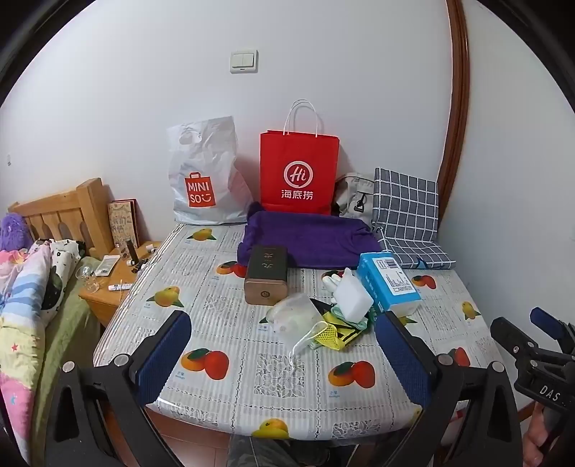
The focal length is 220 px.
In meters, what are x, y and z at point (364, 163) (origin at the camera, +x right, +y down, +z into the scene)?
(0.289, -0.309, 0.717)

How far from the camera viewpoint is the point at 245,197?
2.137 feet

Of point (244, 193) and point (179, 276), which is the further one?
point (244, 193)

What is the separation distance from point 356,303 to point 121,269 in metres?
0.835

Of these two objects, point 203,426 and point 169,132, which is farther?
point 169,132

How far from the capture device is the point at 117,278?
0.656 meters

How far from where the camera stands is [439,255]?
560 mm

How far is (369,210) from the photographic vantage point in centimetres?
66.4

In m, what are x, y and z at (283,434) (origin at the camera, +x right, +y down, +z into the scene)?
(0.000, 0.267, 0.235)

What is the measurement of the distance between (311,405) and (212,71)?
0.900 meters

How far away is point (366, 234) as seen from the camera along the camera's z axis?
0.612 metres

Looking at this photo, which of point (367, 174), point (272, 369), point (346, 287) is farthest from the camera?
point (367, 174)

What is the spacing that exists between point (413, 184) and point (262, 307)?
0.599m

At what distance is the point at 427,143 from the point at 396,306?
0.679 meters

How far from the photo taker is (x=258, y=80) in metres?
0.553

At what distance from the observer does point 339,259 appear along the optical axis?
1.683 feet

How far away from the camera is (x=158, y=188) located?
2.474 feet

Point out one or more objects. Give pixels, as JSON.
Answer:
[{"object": "clear plastic bag", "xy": [295, 315]}]
